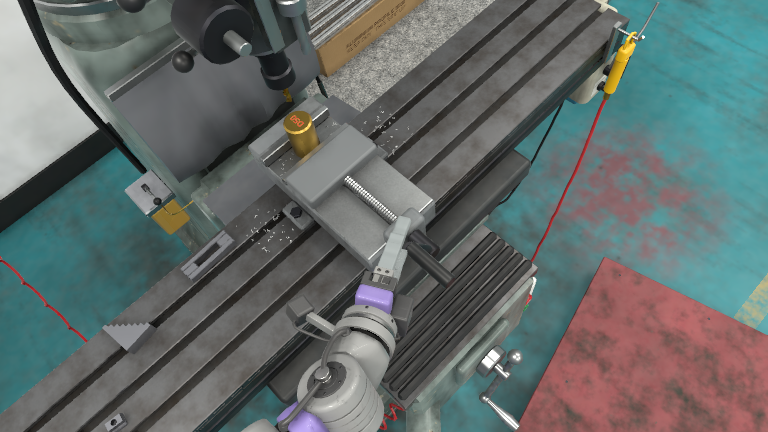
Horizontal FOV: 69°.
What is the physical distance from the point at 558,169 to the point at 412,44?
33.05 inches

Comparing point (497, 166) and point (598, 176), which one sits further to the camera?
point (598, 176)

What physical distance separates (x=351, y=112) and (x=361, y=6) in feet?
4.131

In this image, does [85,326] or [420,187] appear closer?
[420,187]

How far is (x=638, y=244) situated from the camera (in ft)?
6.721

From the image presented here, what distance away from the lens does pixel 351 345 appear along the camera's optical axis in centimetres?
56.5

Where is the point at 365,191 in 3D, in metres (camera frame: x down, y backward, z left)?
(-0.041, -0.936, 0.031)

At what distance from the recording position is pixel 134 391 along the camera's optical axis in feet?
3.001

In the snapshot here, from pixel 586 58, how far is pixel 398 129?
1.328 ft

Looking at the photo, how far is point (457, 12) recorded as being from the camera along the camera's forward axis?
2.527m

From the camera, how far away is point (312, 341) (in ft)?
3.251

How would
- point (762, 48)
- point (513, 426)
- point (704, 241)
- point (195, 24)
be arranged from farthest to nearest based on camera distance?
point (762, 48) → point (704, 241) → point (513, 426) → point (195, 24)

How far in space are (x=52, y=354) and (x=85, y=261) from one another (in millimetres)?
377

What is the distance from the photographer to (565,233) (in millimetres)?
2099

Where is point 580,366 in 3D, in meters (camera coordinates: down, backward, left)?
(0.469, -1.745, -0.613)

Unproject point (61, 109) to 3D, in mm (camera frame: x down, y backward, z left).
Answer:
(-426, -2237, 1289)

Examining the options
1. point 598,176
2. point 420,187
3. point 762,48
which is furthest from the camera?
point 762,48

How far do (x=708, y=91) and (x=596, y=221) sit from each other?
801 mm

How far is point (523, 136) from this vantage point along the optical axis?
44.27 inches

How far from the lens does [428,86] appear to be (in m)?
1.133

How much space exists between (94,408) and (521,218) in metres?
1.627

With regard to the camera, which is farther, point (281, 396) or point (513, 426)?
point (513, 426)

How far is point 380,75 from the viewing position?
2400 mm
